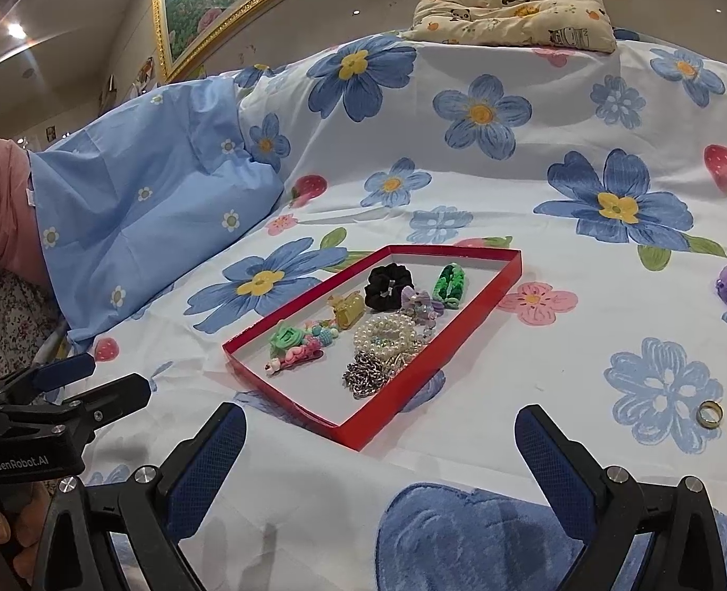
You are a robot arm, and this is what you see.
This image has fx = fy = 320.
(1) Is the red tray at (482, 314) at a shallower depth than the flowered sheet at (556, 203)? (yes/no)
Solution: Yes
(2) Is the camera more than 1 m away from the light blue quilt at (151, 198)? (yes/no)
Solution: No
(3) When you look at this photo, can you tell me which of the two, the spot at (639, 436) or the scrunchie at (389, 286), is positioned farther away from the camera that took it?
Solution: The scrunchie at (389, 286) is the farther one.
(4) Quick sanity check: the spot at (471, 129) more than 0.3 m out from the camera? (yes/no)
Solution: Yes
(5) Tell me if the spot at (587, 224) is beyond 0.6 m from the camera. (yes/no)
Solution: No
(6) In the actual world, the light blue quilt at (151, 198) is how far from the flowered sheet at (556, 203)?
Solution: It's about 0.931 m.
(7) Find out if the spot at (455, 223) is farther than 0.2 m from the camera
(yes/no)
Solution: Yes
